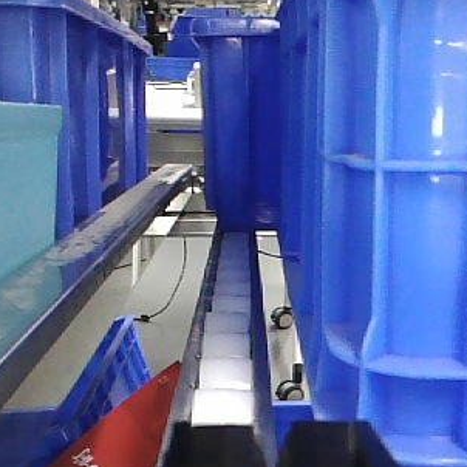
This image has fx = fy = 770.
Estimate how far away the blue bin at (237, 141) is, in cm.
62.7
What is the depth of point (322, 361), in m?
0.257
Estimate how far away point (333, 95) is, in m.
0.229
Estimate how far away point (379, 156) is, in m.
0.213
